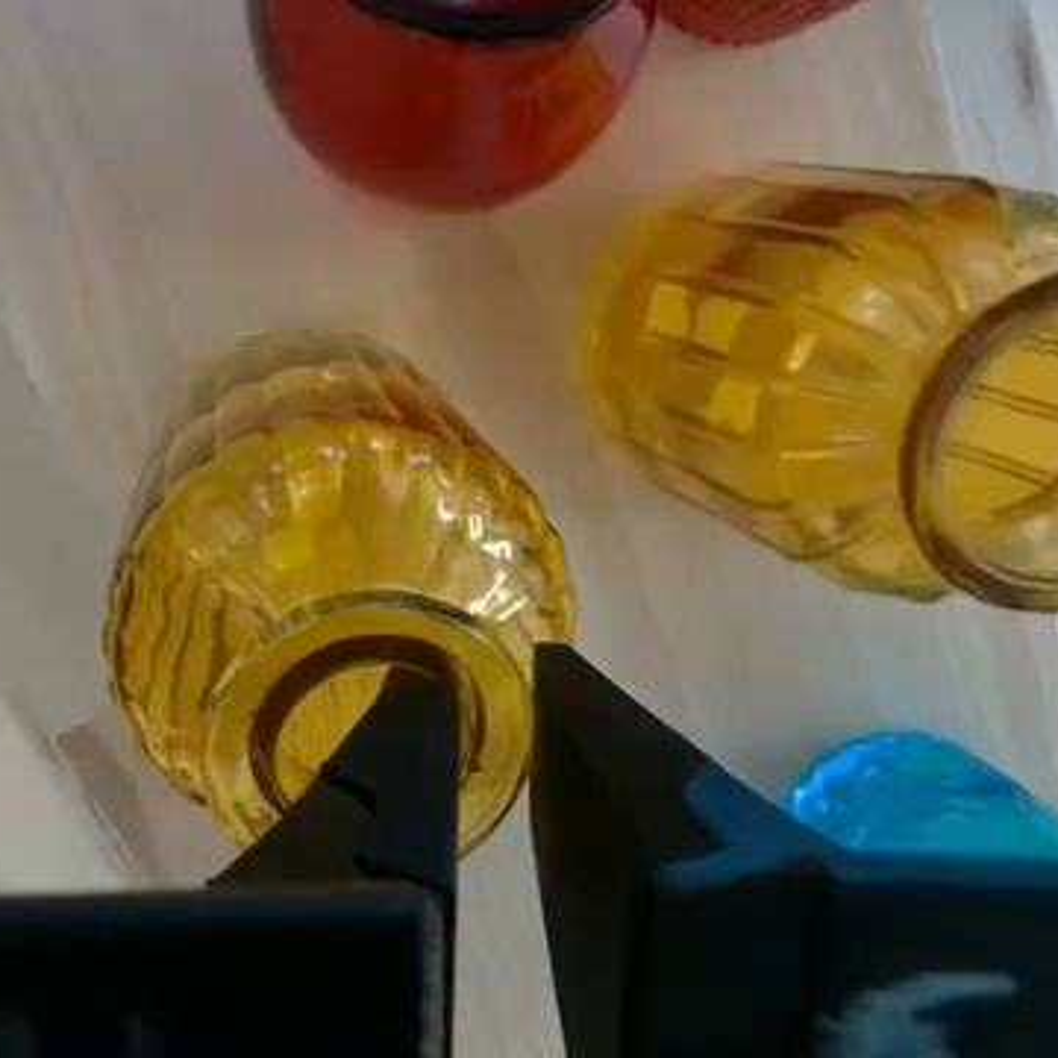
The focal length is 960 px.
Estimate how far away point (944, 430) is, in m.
0.10
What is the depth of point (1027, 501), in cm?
9.9
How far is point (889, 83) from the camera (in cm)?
18.8
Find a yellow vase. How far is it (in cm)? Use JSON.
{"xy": [947, 398], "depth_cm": 9.5}
